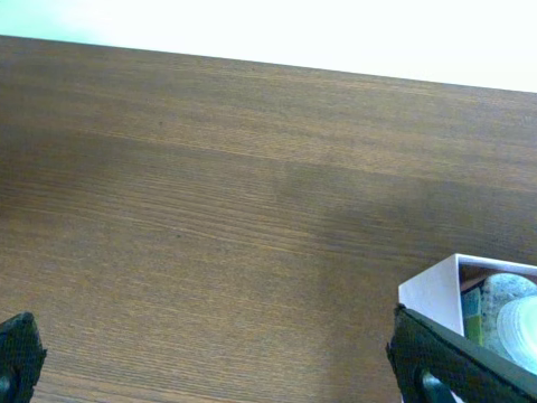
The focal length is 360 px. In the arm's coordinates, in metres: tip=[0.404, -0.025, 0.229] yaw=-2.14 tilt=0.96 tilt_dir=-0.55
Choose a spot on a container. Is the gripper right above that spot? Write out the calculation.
Container: at (435, 297)
Spot straight below the gripper: (224, 378)
Error right in the picture ≈ 0.158 m
Error up in the picture ≈ 0.052 m
Picture right, in the arm's axes = (cos(yaw), sin(yaw)) = (cos(-2.14), sin(-2.14)) = (-0.539, -0.842)
Picture up, in the arm's axes = (-sin(yaw), cos(yaw)) = (0.842, -0.539)
Move = error right × picture right + error up × picture up = 0.158 × (-0.539, -0.842) + 0.052 × (0.842, -0.539) = (-0.041, -0.161) m
Goal = tip + move = (0.404, -0.025) + (-0.041, -0.161) = (0.363, -0.186) m
Distance to move = √((-0.041)² + (-0.161)²) = 0.166 m
Lined up (within 0.02 m)? 0.166 ≥ 0.02, so no
